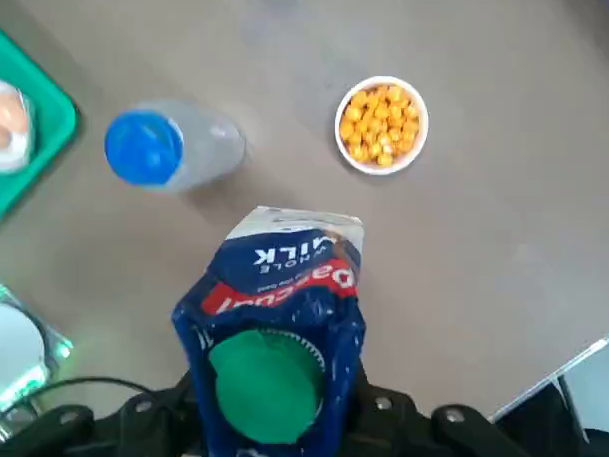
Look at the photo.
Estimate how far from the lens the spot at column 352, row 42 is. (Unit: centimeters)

52.2 centimeters

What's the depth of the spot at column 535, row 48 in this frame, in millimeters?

516 millimeters

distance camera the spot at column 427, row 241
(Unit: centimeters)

57.9 centimeters

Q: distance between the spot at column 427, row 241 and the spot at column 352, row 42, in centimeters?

30.2 centimeters

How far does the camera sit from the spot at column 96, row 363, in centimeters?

64.4 centimeters

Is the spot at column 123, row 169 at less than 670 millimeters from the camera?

yes

